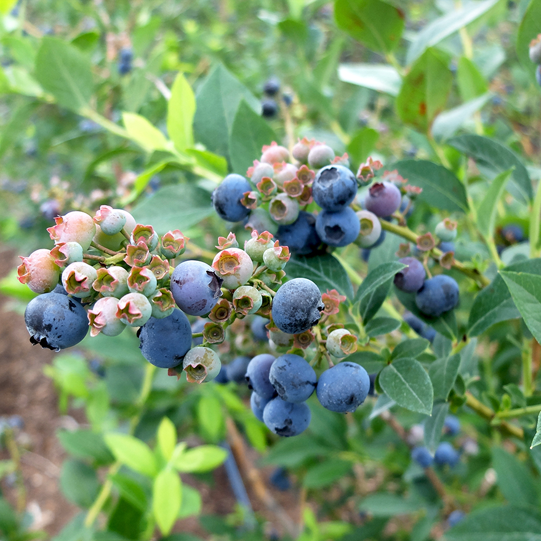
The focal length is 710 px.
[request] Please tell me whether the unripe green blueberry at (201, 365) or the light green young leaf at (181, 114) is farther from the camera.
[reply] The light green young leaf
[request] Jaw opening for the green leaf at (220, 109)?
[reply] Approximately 2.5 cm
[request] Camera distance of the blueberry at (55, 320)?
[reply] Approximately 17.8 cm
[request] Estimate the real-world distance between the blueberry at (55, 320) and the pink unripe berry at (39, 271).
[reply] Approximately 1.3 cm
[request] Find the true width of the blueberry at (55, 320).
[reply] Approximately 1.7 cm
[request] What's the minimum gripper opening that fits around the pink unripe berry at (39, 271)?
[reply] Approximately 1.1 cm
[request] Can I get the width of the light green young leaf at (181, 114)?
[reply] Approximately 1.1 cm
